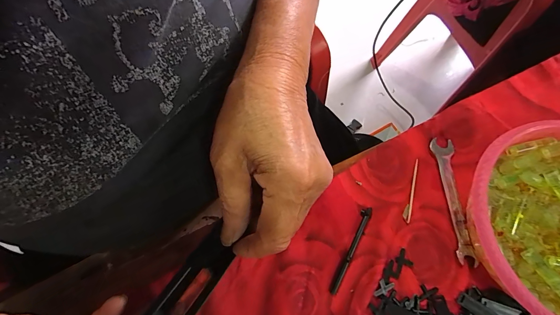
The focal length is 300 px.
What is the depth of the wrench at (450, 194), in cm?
27.4
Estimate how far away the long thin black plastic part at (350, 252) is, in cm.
25.8
